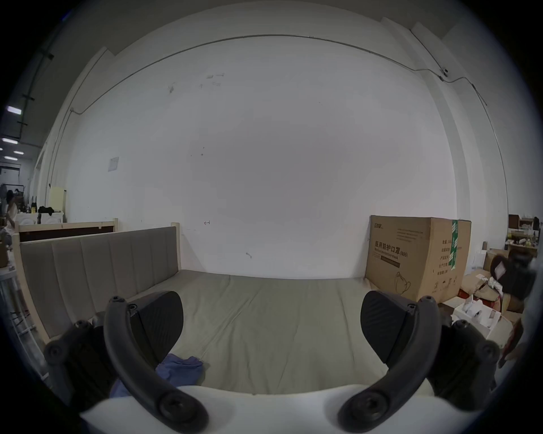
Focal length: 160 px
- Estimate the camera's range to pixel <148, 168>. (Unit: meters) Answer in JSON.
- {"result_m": 1.185}
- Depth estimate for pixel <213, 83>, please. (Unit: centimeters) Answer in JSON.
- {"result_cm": 115.1}
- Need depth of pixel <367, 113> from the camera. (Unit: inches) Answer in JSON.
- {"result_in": 42.7}
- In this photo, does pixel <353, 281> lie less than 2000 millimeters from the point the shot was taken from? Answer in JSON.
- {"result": true}
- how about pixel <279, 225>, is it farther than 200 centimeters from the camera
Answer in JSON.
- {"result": false}
